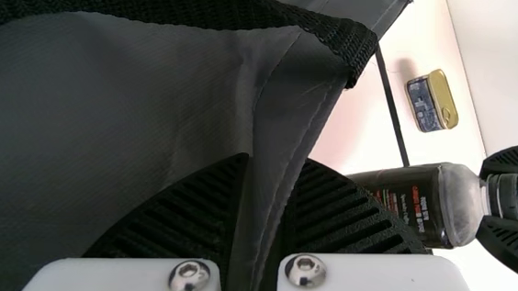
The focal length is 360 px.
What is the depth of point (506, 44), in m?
0.677
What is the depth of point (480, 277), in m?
0.645
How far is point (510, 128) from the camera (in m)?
0.695
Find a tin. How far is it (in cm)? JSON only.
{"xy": [433, 101], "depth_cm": 55.0}
